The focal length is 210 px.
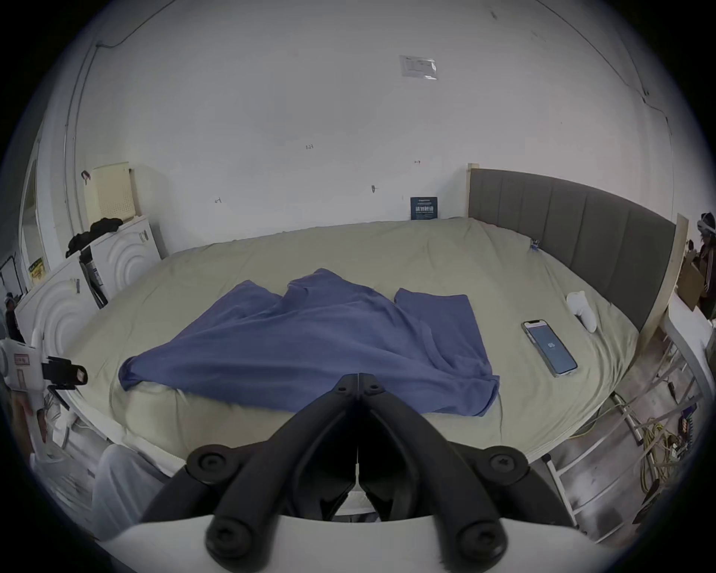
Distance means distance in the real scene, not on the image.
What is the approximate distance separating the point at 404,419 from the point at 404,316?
1.110ft

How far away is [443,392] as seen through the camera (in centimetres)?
24.3

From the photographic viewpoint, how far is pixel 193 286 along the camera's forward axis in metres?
0.613

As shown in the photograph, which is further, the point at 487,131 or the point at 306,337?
the point at 487,131

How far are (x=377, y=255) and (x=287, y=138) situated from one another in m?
0.919

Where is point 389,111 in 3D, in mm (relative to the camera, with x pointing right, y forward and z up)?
(177, 926, 997)

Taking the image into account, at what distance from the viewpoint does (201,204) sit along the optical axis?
3.603ft

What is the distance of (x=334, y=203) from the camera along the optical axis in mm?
1188

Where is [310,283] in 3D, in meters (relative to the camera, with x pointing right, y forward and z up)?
(-0.120, 0.529, 0.009)

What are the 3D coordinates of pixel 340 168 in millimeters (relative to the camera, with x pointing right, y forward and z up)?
(-100, 1087, 676)

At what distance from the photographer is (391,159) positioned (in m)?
1.075

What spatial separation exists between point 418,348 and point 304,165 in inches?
45.54

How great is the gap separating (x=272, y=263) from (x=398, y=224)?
25.86 inches

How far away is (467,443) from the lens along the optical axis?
0.194 meters

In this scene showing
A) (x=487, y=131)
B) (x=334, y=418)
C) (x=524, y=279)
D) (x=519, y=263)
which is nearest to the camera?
(x=334, y=418)

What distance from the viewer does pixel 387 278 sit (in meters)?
0.555

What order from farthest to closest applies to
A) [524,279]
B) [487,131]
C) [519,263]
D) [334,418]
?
1. [487,131]
2. [519,263]
3. [524,279]
4. [334,418]

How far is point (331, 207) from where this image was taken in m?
1.198

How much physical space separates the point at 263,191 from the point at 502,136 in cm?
160.9

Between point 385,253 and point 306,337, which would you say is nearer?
point 306,337

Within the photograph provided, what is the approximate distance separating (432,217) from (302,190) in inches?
32.11

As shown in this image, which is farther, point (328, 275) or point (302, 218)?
point (302, 218)

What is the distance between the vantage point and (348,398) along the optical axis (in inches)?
3.31
